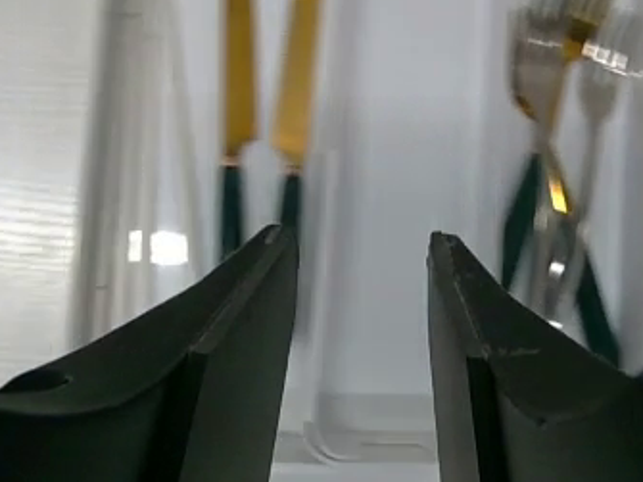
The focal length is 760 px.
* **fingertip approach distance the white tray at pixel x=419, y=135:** 16.6 centimeters
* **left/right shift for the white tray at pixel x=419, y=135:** 2.0 centimeters right
